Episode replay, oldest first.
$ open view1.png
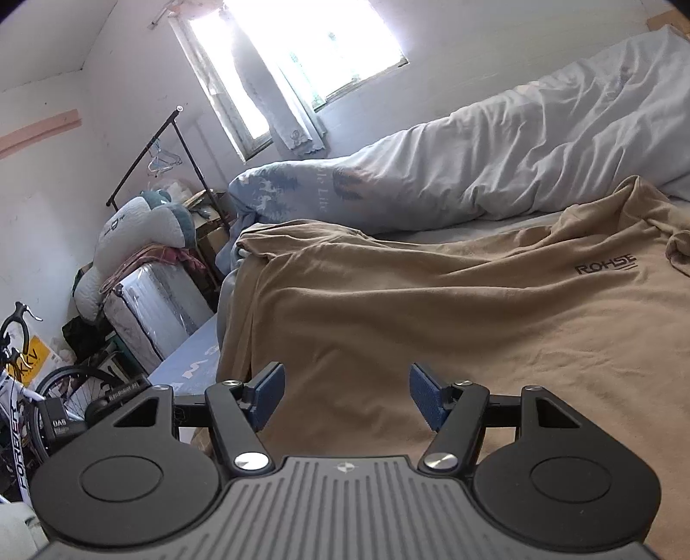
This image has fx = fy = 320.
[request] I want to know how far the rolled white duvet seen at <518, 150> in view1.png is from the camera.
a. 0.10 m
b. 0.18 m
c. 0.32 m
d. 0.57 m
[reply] d. 0.57 m
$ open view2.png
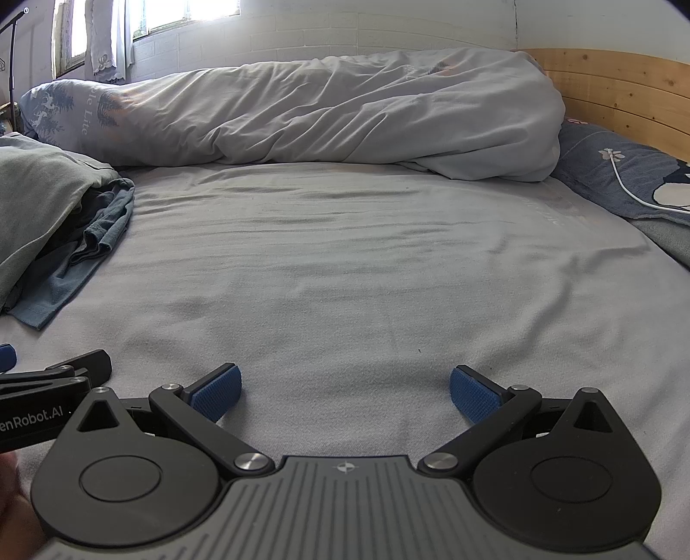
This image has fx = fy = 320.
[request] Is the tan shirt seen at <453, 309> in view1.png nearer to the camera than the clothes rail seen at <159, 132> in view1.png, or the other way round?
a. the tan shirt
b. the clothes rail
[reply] a. the tan shirt
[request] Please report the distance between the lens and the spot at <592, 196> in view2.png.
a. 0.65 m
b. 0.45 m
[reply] b. 0.45 m
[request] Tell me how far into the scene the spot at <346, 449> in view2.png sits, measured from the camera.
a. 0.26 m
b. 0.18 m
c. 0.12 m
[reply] c. 0.12 m
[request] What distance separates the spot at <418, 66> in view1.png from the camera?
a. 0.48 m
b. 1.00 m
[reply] b. 1.00 m
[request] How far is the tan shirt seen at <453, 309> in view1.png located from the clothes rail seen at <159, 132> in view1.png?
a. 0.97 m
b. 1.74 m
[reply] b. 1.74 m
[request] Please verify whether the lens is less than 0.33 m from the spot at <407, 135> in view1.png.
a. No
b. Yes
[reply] a. No
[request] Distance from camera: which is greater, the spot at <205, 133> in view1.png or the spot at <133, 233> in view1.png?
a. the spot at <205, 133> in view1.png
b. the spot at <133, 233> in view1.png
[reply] a. the spot at <205, 133> in view1.png
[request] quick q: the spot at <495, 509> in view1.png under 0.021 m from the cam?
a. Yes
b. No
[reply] b. No
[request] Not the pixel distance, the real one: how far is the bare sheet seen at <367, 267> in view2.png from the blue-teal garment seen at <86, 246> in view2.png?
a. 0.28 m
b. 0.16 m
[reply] a. 0.28 m
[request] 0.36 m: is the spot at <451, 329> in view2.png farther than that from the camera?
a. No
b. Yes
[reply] a. No
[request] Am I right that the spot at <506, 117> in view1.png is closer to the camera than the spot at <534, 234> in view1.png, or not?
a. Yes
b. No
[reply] b. No
